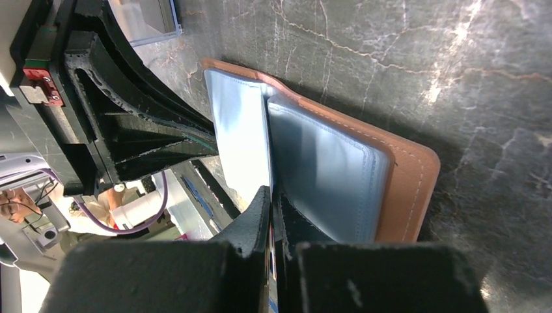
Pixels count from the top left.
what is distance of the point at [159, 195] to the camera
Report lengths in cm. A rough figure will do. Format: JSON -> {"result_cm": 101}
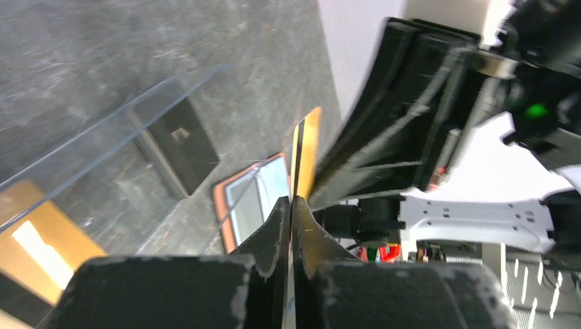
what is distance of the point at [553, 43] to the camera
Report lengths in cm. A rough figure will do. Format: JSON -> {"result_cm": 18}
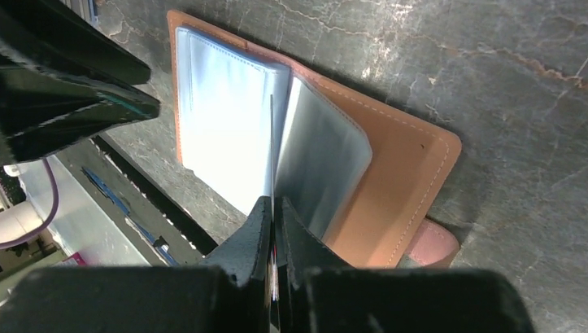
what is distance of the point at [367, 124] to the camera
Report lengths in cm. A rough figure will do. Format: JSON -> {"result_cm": 14}
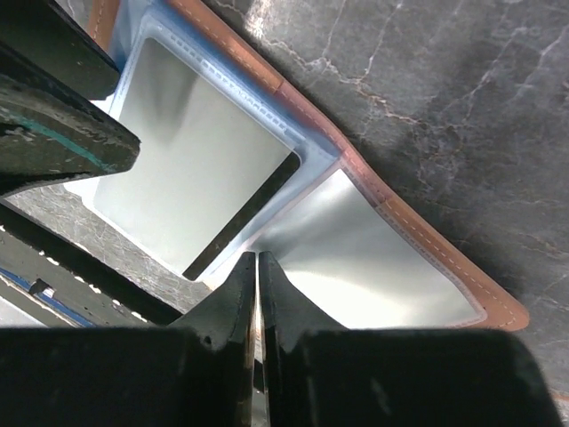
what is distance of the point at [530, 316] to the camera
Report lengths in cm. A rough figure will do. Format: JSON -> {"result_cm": 12}
